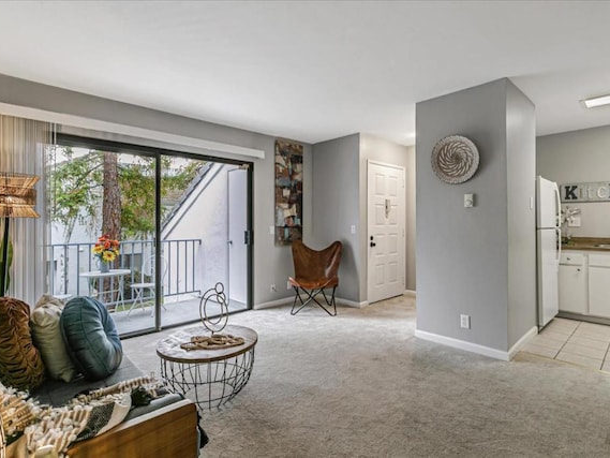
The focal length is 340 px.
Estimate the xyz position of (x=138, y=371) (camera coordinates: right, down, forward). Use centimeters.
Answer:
(-92, 79, 195)

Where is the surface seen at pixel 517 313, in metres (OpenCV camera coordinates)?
(1.96, 0.78, 3.09)

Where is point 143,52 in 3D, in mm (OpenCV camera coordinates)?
(-1184, -1297, 2564)

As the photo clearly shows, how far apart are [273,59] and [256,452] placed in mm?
2637

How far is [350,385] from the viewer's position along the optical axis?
8.35 feet

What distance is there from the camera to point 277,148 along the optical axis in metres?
5.04

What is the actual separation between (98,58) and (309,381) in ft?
9.64

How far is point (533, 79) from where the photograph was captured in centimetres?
296

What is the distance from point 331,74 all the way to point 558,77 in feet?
6.53

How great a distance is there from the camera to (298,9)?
204cm

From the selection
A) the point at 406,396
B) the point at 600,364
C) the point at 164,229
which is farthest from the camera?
the point at 164,229

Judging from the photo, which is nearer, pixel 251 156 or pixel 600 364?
pixel 600 364

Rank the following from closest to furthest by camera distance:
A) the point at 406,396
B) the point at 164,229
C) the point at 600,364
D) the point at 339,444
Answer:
the point at 339,444, the point at 406,396, the point at 600,364, the point at 164,229

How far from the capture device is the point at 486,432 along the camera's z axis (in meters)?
1.93

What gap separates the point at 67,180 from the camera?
3.85 metres

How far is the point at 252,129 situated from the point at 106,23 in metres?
2.49

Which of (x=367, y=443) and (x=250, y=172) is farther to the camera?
(x=250, y=172)

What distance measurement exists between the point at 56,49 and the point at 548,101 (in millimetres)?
4407

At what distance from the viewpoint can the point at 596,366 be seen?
9.06 ft

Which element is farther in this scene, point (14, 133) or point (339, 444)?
point (14, 133)

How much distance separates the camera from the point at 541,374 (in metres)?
2.63

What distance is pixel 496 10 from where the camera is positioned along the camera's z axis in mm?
2006

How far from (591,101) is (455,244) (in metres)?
2.03
